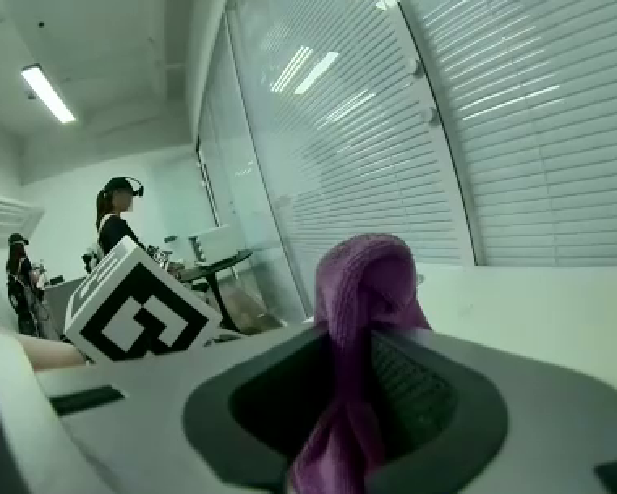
Question: I need to know: is the spot at pixel (x=472, y=242) nearer the camera than the spot at pixel (x=250, y=263) is?
Answer: yes

Question: In terms of depth, which comes first from the camera: the spot at pixel (x=201, y=54) or the spot at pixel (x=280, y=258)?
Answer: spot at pixel (x=280, y=258)

Question: Give the depth of the spot at pixel (x=368, y=326) relative to the camera. I need it in feet. Number only.
Answer: 0.3

Question: Let me know the depth of the spot at pixel (x=302, y=282). I need it in feet. Number only.
Answer: 4.6

Question: Estimate depth: the spot at pixel (x=506, y=274). I need it in feet. Number only.
Answer: 1.2

Question: how far between the spot at pixel (x=201, y=54) and the spot at pixel (x=506, y=274)
I need it in feet. Number only.
Answer: 9.4

